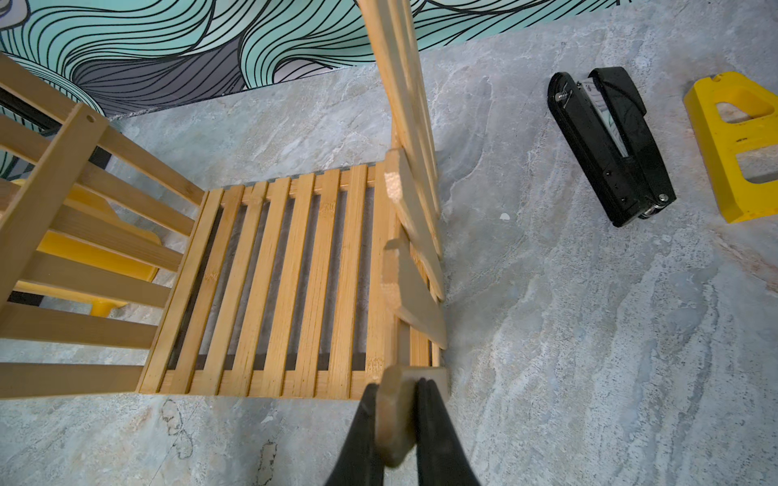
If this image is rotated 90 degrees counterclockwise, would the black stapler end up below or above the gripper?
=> above
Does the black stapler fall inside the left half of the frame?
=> no
